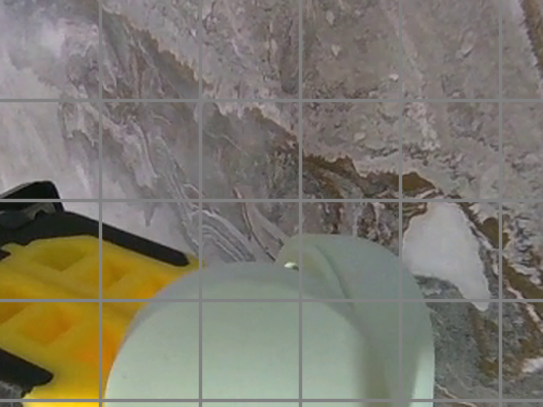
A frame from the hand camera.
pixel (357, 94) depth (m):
0.13
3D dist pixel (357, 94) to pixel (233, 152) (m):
0.05
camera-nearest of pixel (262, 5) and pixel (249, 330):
pixel (249, 330)
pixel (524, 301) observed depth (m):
0.11
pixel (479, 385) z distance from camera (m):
0.12
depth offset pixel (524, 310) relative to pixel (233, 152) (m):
-0.07
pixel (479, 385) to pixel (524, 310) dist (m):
0.02
